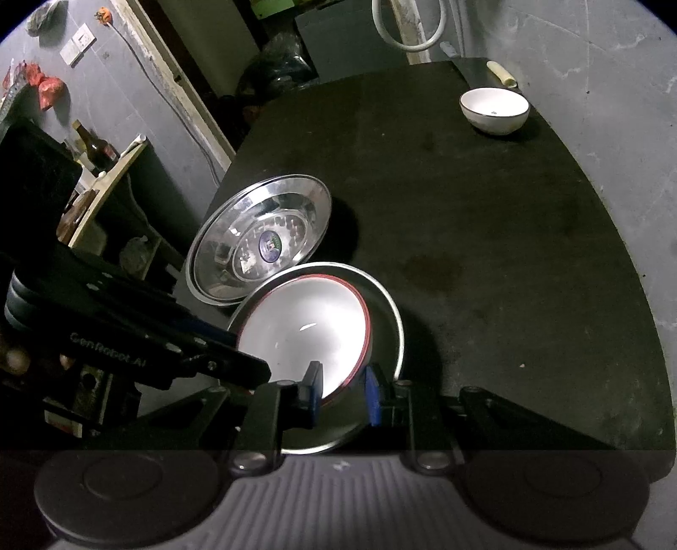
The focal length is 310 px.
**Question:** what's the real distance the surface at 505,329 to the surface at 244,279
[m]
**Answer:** 0.24 m

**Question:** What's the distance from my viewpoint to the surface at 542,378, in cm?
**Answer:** 18 cm

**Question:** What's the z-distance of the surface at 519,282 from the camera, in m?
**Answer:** 0.22 m

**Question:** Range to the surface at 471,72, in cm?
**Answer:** 42 cm

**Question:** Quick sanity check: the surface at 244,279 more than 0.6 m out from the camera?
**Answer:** No

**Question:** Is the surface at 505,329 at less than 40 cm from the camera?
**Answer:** Yes

